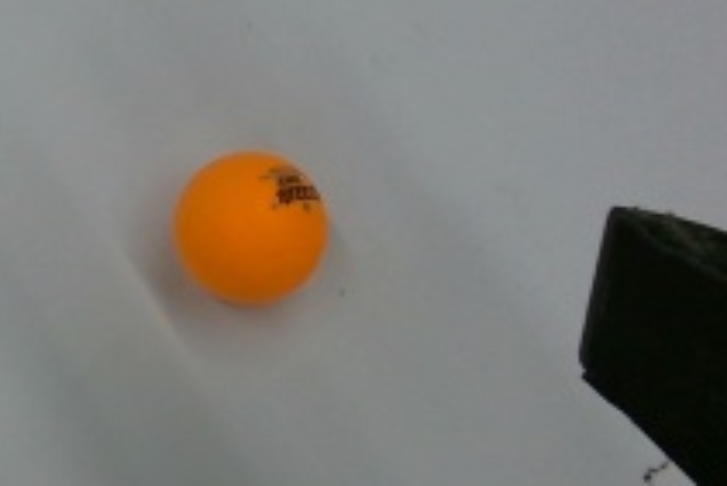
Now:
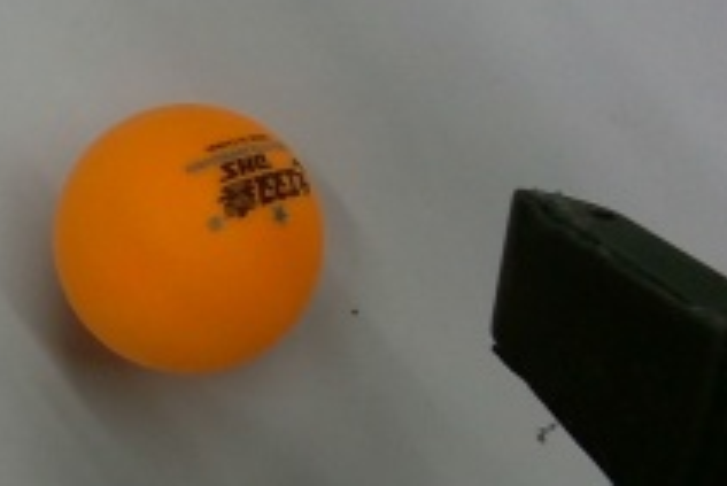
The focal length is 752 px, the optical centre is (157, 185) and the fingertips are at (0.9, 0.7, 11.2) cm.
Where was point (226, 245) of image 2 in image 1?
[278, 218]
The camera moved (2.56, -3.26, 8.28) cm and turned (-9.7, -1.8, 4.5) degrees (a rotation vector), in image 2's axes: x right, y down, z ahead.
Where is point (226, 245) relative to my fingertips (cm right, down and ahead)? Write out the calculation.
Match in image 1: (278, 218)
Lens distortion: small
With the camera's turn undone = (278, 218) rotated by (9.7, 1.8, -4.5) degrees = (301, 79)
Parallax in y = 79 - 245 = -166 px
Pixels from centre = 79 - 185 = -106 px
Depth = (focal length * move down - pixels from centre * move ahead) / parallax = (752 * (-3.26) - (-106) * 8.28) / (-166) = (-2451.52 - (-877.68)) / (-166) = -1573.84 / (-166) = 9.5 cm
Right of the camera = (x - centre x) * depth / focal length = (226 - 157) * 9.5 / 752 = 0.9 cm
Down from the camera = (y - centre y) * depth / focal length = (245 - 185) * 9.5 / 752 = 0.8 cm
From the fingertips = (right, down, depth) - fingertips = (0.9, 0.8, 9.5) - (0.9, 0.7, 11.2) = (0.0, 0.1, -1.7) cm
Would closing now pinch that exact spot? yes
